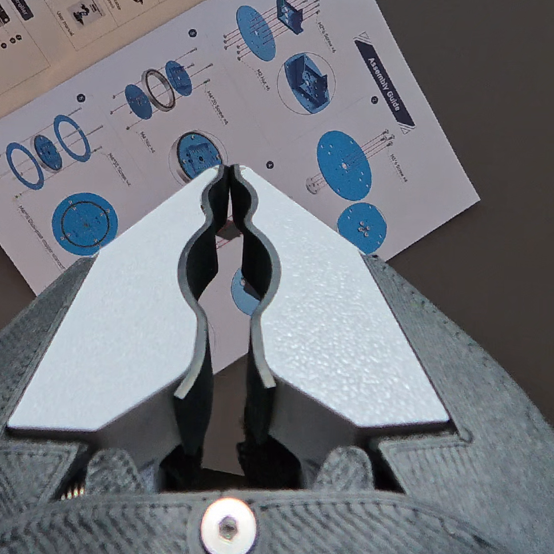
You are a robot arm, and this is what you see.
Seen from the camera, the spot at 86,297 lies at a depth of 85 mm.
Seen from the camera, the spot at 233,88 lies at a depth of 277 mm.
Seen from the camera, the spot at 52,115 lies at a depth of 256 mm.
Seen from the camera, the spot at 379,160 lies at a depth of 308 mm.
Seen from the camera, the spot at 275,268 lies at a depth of 94 mm.
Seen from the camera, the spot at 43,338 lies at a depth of 77 mm.
